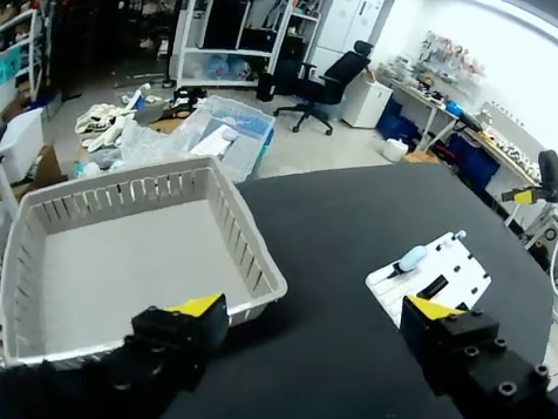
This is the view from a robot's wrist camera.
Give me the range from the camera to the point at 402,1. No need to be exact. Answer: 2.3 m.
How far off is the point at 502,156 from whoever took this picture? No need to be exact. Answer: 1.7 m.
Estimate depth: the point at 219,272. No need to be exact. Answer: 0.3 m.
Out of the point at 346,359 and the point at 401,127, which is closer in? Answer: The point at 346,359.
